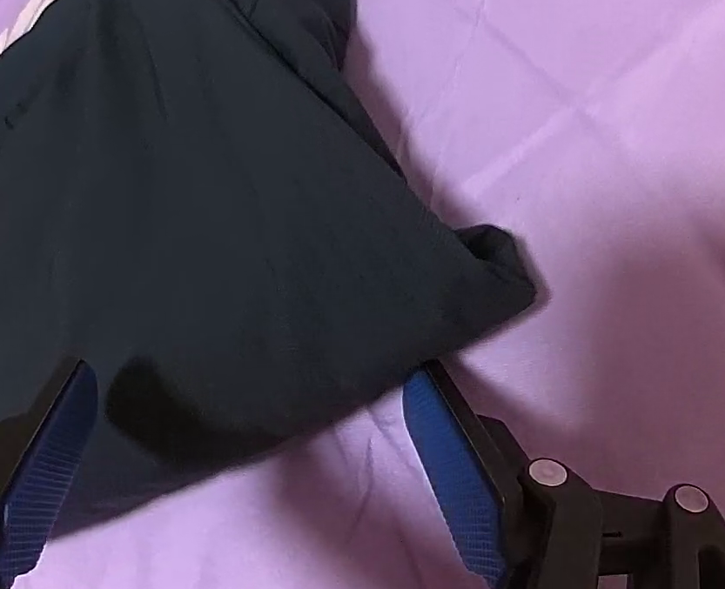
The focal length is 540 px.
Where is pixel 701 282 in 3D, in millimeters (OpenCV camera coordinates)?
(73, 0, 98)

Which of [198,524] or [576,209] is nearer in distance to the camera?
[576,209]

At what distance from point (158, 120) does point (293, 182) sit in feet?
0.224

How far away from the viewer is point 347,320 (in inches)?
4.64

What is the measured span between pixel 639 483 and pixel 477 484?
0.041 metres

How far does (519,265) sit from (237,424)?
0.249 feet

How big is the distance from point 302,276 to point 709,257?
0.093 meters

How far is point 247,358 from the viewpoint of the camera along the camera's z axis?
12.5 centimetres

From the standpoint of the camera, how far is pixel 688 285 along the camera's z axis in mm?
100

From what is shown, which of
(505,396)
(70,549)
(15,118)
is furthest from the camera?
(15,118)

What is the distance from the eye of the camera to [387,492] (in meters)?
0.121

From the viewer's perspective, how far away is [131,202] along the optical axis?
160 mm

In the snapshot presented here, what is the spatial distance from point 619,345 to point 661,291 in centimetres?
1.5

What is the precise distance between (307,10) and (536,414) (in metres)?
0.131

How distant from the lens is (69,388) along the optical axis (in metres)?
0.093

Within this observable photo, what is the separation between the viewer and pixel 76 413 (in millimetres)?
95

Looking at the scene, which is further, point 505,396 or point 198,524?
point 198,524

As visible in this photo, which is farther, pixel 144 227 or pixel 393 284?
pixel 144 227

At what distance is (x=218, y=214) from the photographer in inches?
5.54

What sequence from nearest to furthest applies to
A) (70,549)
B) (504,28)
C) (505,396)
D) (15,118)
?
(505,396) → (504,28) → (70,549) → (15,118)

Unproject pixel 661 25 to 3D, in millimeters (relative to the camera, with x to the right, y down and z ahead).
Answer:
(83, -65, 113)

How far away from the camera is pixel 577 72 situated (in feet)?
0.404

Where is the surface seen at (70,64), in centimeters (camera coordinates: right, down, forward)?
(-14.8, -11.8, 23.0)
